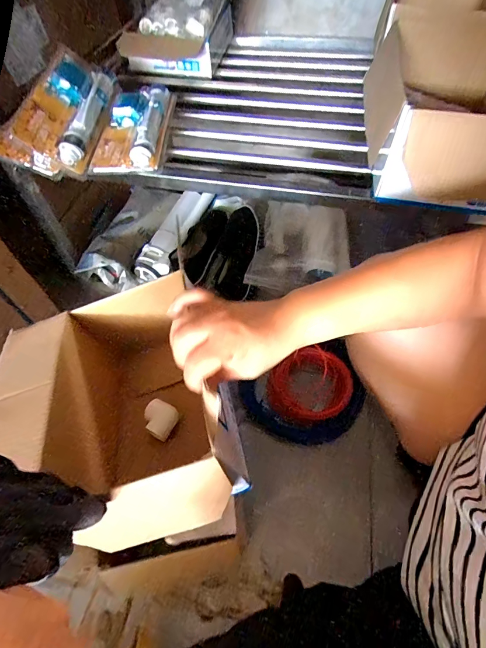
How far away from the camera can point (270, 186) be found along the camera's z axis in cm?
56.1

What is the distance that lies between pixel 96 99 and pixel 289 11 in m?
0.65

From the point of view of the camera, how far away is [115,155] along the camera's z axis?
1.909 ft

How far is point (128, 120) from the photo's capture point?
2.068 feet

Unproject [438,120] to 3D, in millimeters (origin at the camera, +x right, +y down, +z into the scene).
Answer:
(240, -250, 408)

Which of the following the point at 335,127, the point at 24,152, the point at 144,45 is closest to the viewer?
the point at 24,152

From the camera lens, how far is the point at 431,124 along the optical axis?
414mm

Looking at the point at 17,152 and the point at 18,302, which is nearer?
the point at 17,152

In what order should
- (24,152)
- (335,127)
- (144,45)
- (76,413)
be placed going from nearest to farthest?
(76,413) → (24,152) → (335,127) → (144,45)

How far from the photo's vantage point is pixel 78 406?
496 millimetres

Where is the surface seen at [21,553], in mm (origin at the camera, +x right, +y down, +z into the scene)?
(-151, 157, 254)

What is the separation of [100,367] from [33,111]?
0.43 m

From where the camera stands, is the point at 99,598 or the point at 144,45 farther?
the point at 144,45

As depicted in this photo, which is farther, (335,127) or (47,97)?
(335,127)

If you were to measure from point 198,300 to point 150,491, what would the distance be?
0.679 feet

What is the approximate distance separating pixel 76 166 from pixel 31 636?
0.61m

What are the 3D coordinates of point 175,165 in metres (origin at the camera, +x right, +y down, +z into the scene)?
(-0.127, -0.301, 0.651)

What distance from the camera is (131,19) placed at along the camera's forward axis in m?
0.74

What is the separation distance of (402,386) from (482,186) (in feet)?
1.04

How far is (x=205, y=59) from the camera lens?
0.77 meters

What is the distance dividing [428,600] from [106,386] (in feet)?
1.51

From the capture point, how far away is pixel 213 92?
783 millimetres

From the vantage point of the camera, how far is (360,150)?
0.64 metres
